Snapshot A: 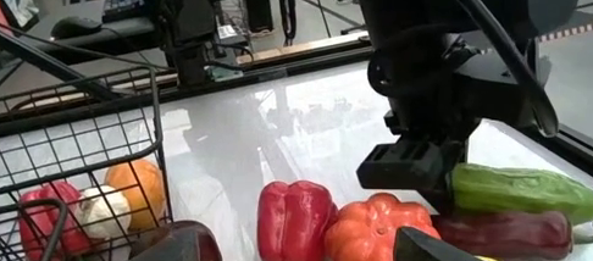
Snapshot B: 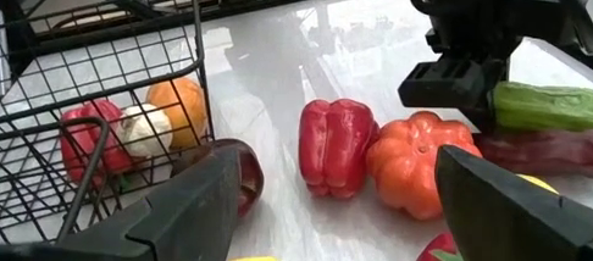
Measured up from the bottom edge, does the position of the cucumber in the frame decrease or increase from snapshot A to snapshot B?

increase

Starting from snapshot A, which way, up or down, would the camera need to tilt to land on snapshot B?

down

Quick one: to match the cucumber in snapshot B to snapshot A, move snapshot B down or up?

down

